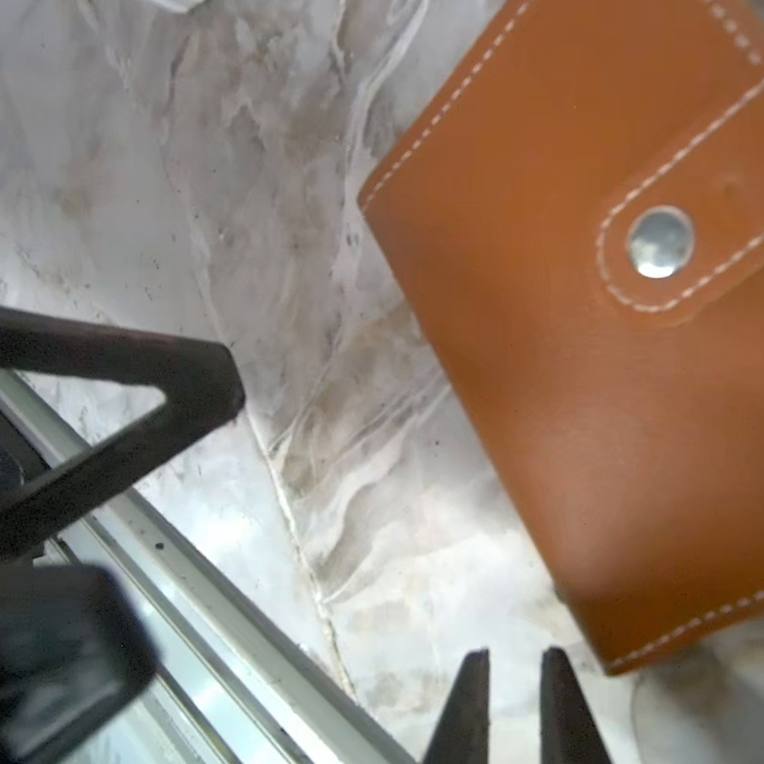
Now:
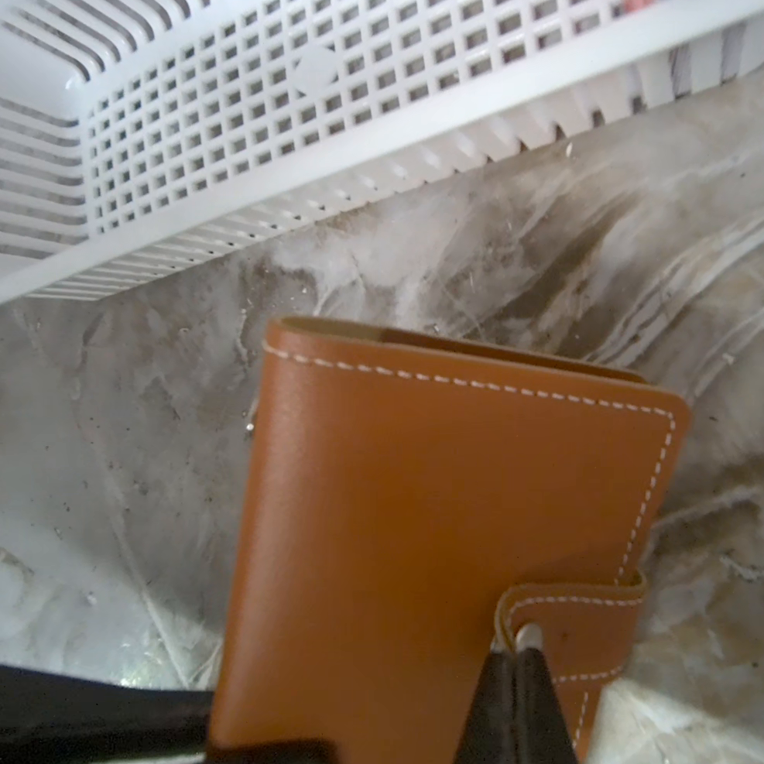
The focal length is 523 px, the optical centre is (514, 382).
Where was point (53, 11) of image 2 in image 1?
out of view
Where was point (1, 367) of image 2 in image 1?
[97, 116]
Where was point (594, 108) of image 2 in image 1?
out of view
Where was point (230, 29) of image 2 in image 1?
out of view
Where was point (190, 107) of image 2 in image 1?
out of view
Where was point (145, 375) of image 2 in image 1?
[233, 103]
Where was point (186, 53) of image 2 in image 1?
out of view
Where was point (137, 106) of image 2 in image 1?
out of view
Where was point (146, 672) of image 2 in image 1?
[228, 438]
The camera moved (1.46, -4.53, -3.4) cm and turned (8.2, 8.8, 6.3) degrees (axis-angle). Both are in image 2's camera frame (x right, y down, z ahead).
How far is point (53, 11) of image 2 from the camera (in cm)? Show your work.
Match in image 1: out of view, so can't triangulate
Depth ≈ 17.9 cm
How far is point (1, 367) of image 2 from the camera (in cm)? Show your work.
Match in image 1: (97, 116)
Lens distortion: small, but non-square pixels can throw off triangulation
Depth ≈ 22.9 cm
